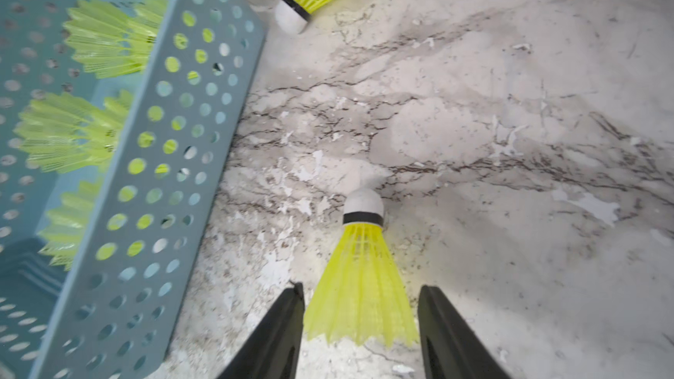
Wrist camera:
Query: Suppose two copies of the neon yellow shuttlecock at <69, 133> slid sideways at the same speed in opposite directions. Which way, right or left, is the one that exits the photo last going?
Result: right
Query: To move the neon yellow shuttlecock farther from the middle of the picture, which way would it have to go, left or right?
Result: left
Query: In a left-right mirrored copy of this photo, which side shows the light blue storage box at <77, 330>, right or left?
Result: right
